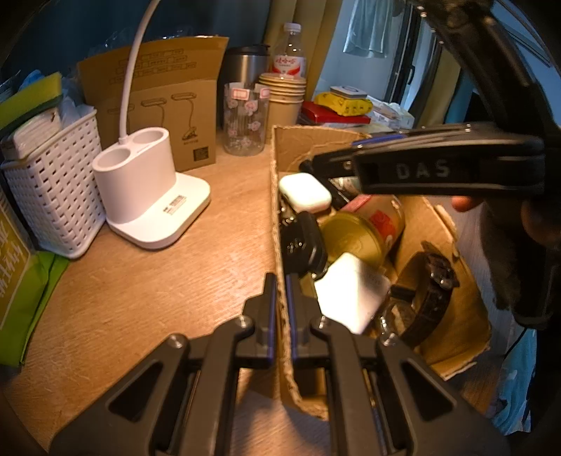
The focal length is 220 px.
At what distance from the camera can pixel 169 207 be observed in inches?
7.57

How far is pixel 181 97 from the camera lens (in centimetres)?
19.4

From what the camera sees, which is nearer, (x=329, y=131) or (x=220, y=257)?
(x=220, y=257)

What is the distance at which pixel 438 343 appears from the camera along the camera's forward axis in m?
0.103

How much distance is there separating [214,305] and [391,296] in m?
0.138

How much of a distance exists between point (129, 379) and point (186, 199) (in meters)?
0.185

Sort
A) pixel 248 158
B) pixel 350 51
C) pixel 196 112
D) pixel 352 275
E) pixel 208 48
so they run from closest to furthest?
pixel 352 275 < pixel 208 48 < pixel 196 112 < pixel 248 158 < pixel 350 51

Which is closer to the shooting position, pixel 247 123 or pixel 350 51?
pixel 247 123

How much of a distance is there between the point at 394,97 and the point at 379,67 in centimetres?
76.9

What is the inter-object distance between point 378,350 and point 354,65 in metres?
2.174

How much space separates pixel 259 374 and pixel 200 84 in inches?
11.12

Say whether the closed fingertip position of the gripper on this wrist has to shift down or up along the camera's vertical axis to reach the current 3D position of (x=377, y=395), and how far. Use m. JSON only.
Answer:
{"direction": "down", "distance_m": 0.024}

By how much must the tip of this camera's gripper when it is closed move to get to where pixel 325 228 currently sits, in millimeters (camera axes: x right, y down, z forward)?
(36, -33, 30)

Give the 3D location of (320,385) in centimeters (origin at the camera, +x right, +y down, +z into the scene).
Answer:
(2.7, 10.1, 10.8)

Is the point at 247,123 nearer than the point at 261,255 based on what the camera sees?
No

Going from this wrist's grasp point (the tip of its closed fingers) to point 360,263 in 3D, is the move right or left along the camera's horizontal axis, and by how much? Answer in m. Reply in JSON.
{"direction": "right", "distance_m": 0.059}

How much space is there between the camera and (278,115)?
0.301 m

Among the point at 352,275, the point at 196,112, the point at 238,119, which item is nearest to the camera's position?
the point at 352,275

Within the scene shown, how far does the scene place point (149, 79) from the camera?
0.154m

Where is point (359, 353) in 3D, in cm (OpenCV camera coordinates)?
(3.0, 4.7, 6.6)

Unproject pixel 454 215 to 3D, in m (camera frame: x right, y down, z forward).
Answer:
(0.297, -0.019, 0.273)

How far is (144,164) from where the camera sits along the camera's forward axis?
16.3cm

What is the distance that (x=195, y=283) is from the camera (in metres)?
0.156

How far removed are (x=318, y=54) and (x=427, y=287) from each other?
0.509 meters

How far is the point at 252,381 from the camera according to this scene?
11.1 centimetres

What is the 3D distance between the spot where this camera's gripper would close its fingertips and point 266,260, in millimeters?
53

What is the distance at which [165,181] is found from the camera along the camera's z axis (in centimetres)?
20.1
